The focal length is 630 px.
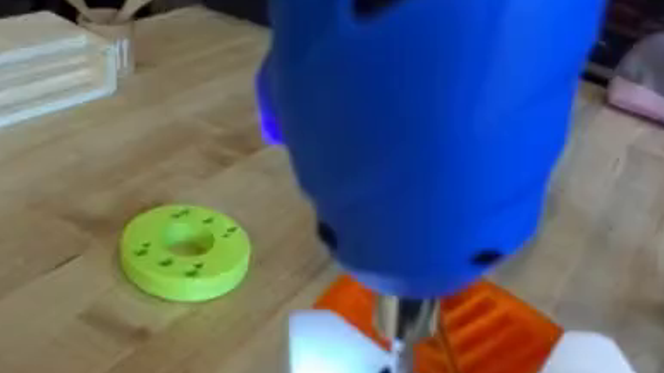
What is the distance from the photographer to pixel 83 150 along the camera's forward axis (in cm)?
53.9

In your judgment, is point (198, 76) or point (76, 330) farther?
point (198, 76)

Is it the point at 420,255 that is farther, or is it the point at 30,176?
the point at 30,176

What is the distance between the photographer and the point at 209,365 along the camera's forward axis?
1.183 feet

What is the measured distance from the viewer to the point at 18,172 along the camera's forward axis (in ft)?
1.614

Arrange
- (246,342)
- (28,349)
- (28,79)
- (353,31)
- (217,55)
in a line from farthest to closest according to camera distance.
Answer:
(217,55), (28,79), (246,342), (28,349), (353,31)

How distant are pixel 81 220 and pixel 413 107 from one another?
0.421m

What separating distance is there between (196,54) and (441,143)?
28.68 inches

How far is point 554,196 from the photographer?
627 mm

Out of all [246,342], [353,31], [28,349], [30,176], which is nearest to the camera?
[353,31]

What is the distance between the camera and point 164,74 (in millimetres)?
707

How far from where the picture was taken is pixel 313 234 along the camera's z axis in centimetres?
49.8

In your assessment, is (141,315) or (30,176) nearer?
(141,315)

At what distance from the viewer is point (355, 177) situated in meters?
0.093

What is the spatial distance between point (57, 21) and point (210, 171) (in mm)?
265

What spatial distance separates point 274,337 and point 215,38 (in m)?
0.540

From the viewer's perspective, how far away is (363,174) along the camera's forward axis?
9.2cm

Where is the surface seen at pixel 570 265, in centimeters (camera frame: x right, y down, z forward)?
(19.2, 6.5, 53.3)

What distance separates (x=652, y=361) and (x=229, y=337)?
0.957 ft

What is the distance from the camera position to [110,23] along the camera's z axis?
2.166ft

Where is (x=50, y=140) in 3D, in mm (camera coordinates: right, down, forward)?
(-252, -43, 544)

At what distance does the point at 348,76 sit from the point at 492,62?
18 millimetres

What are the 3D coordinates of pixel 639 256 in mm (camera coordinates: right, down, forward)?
(259, 61, 564)
